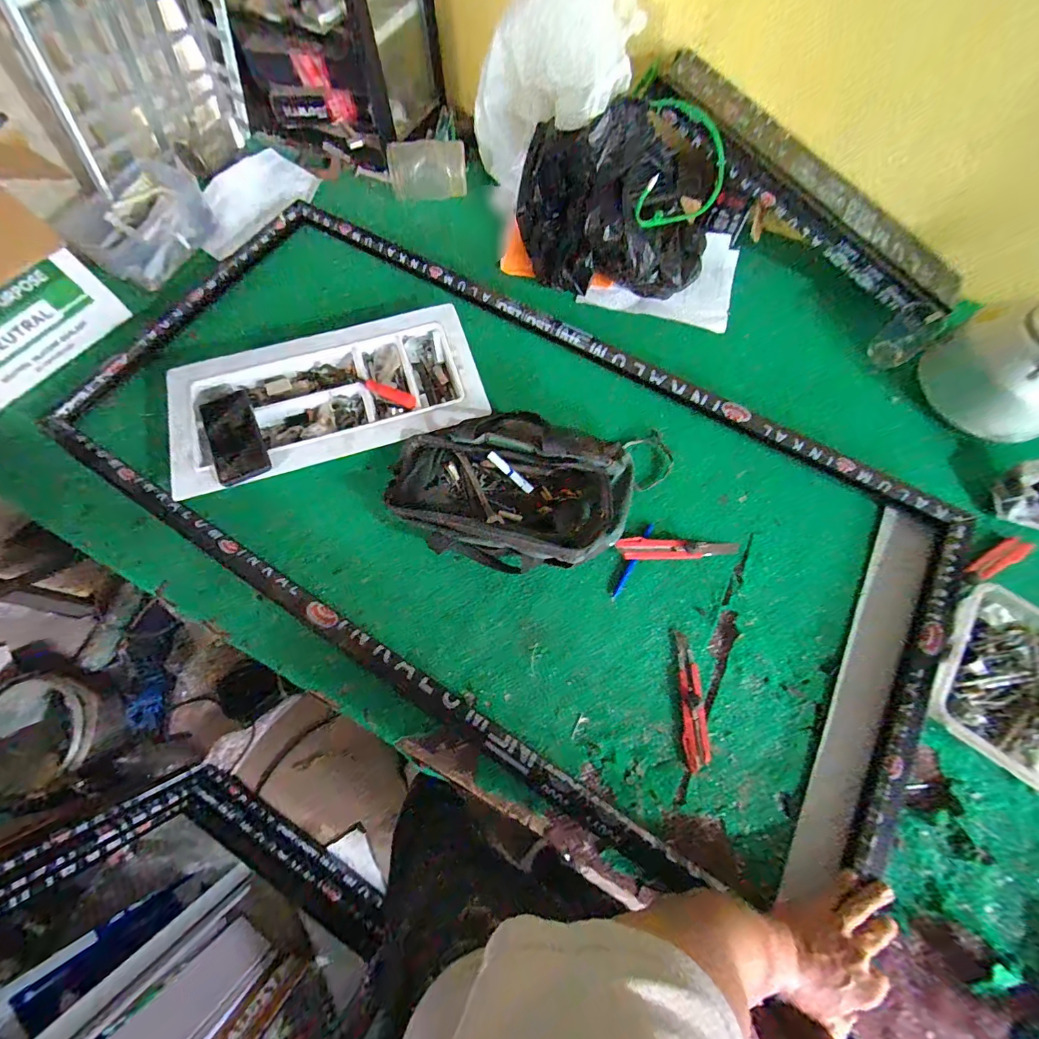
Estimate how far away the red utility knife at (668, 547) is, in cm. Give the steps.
Edge pixels: (616, 548), (738, 548)
Actual size across the view ≈ 18.9 cm
Size in the image = 738 − 616 = 122 px
Focal length ≈ 440 px
Depth = focal length × actual size ÷ size in the image = 440 × 18.9 ÷ 122 = 68.2 cm
